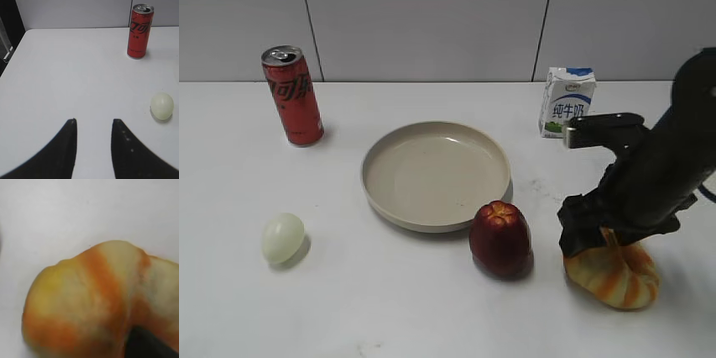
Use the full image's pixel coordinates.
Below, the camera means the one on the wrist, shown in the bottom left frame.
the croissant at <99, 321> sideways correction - right: 1.7 cm
